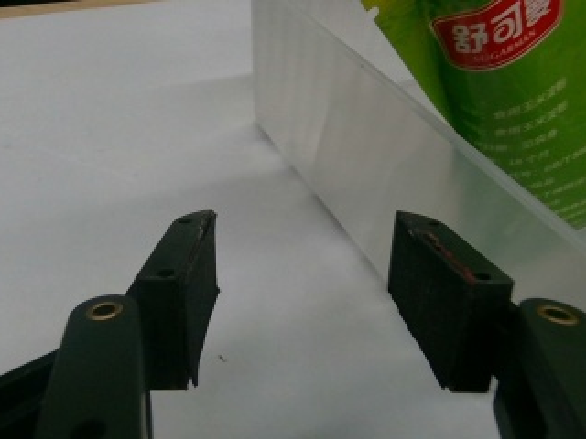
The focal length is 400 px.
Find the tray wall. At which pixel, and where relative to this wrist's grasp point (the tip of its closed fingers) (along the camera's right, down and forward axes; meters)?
[352, 145], offset (0.025, -0.041, 0.066)

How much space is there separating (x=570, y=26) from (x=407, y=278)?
0.084 m

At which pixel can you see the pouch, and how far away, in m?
[537,110], 0.127 m

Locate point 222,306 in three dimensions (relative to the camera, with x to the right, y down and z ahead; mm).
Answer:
(-33, 40, 181)

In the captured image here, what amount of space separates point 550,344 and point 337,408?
0.116 meters

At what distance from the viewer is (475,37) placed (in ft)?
0.375

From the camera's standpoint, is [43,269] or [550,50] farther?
[43,269]

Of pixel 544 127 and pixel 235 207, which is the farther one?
pixel 235 207

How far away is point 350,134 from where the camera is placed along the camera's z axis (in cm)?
17.9

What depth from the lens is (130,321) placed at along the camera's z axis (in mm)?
65

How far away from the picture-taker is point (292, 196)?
0.231 meters

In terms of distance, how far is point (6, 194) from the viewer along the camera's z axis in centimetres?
20.5

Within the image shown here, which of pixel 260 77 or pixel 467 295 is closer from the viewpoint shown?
pixel 467 295

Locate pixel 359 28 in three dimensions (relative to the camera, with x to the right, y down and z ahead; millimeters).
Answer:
(45, -131, 275)

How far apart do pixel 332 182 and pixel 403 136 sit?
0.061 m

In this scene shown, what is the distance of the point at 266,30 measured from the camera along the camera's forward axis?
0.697 ft

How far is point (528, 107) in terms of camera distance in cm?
12.6

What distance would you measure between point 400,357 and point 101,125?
0.223 meters

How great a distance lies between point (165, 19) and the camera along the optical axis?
35.3cm
